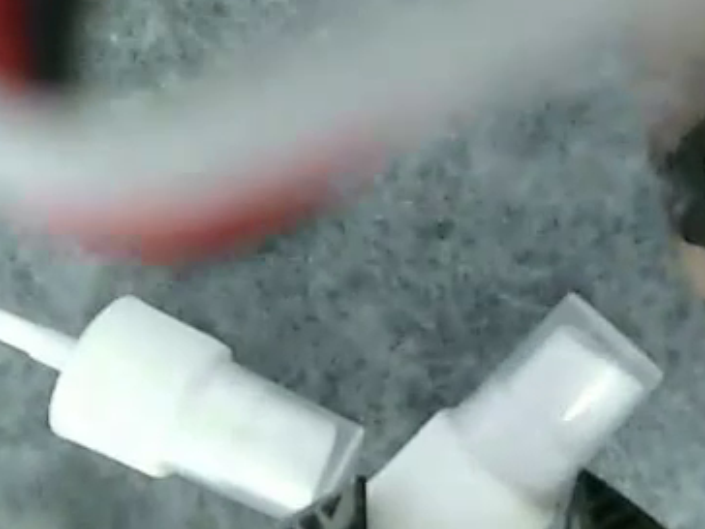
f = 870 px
**Find the real distance, not the image one, between the surface at x=647, y=283 and the surface at x=330, y=438. A rough figure will do. Reply in plain English.**
That's roughly 0.05 m.

**Say the depth of the surface at x=299, y=41. A rough figure will do. Reply in plain English.**
The camera is 0.13 m from the surface at x=299, y=41.

**What's the distance from my viewpoint to the surface at x=330, y=438? A rough figure will do. Reply in plain English.**
It's 0.14 m away.

**What is the distance between the camera and the surface at x=647, y=283? A rough figure will do. Reply in plain English.**
0.12 m, roughly.

**How far off is the surface at x=295, y=62 from whoever took this picture? A rough figure will do. Reply in plain English.**
Around 0.13 m.

**Camera-to-surface at x=399, y=59 range? A rough figure will do. Reply in plain English.**
That's 0.13 m.

**How far is it from the surface at x=399, y=59 over to the surface at x=314, y=289? A rough figure will do. Reply in plain English.**
Looks like 0.04 m.

**What's the distance to the surface at x=314, y=289 from the camera position? A rough figure will do. Reply in plain English.**
Close to 0.14 m.

